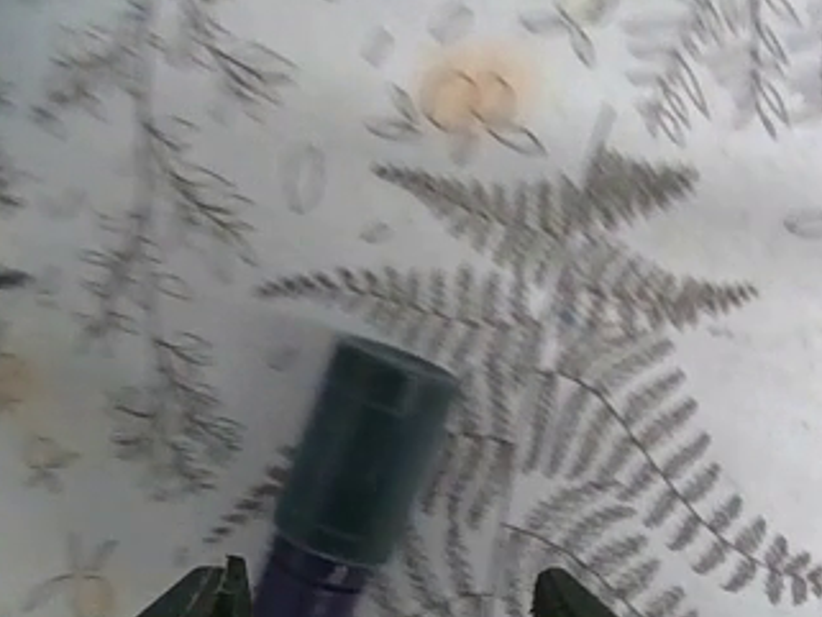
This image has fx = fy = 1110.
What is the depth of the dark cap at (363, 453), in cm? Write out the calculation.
Real span: about 1.8 cm
Edges: (305, 432), (425, 476)
Apparent span = sqrt((425 - 305)^2 + (476 - 432)^2) = 128 px
Distance from the camera = focal length * real span / apparent span = 1110 * 1.8 / 128 = 15.6 cm
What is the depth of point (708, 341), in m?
0.17
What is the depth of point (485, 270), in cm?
17.3
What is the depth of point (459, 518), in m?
0.18
